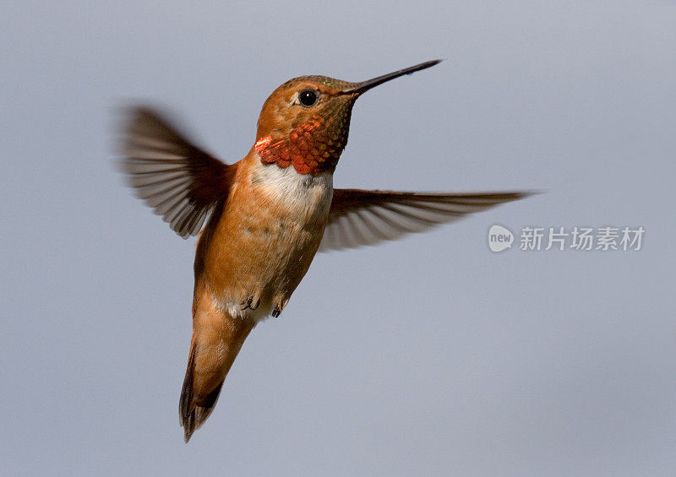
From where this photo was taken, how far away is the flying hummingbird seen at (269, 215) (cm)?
~21.4 centimeters
